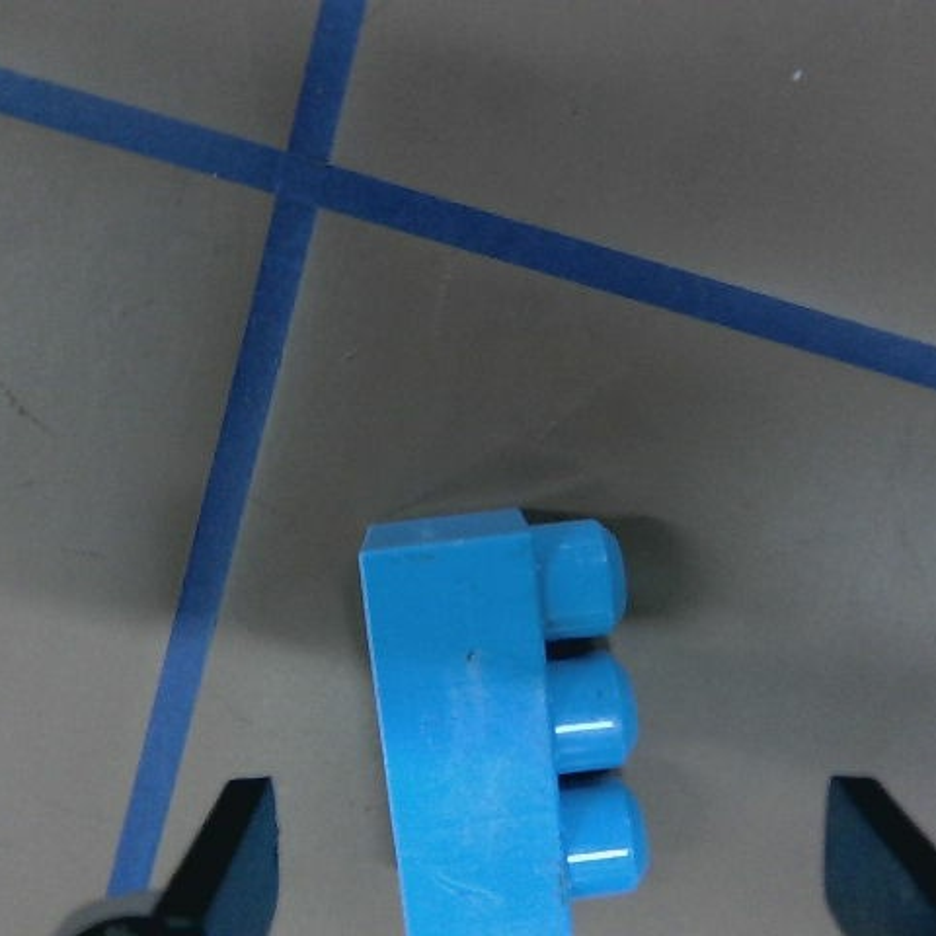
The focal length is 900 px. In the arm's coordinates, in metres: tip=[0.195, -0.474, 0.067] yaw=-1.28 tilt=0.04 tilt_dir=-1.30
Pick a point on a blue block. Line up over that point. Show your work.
Blue block: pixel (482, 741)
Spot straight below the gripper: (538, 716)
Offset right in the picture ≈ -0.012 m
Offset up in the picture ≈ -0.005 m
Picture right, in the arm's axes = (cos(yaw), sin(yaw)) = (cos(-1.28), sin(-1.28)) = (0.287, -0.958)
Picture up, in the arm's axes = (-sin(yaw), cos(yaw)) = (0.958, 0.287)
Move = offset right × picture right + offset up × picture up = -0.012 × (0.287, -0.958) + (-0.005) × (0.958, 0.287) = (-0.008, 0.010) m
Goal = tip + move = (0.195, -0.474) + (-0.008, 0.010) = (0.187, -0.464) m
Length of the move = √((-0.008)² + 0.010²) = 0.013 m
Lined up already (within 0.02 m)? 0.013 < 0.02, so yes
